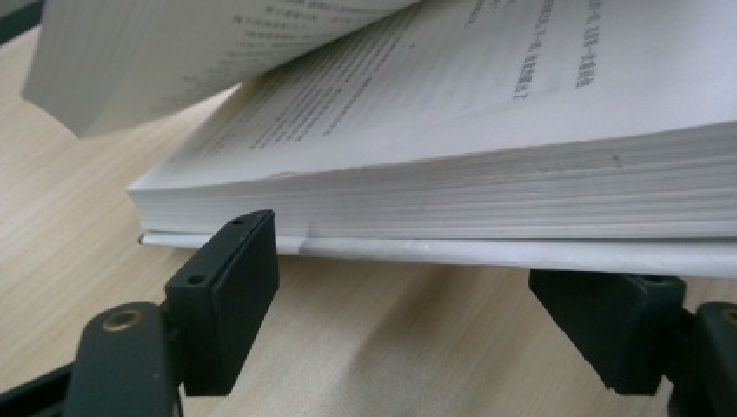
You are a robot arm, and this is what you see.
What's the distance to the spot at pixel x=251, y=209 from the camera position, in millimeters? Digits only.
124
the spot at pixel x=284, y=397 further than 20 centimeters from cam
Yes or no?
No.
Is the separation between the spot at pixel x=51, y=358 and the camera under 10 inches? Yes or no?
Yes.
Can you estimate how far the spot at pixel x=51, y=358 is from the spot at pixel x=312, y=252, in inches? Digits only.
6
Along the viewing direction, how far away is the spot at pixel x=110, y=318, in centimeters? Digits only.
6
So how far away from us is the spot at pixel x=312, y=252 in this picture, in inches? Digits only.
4
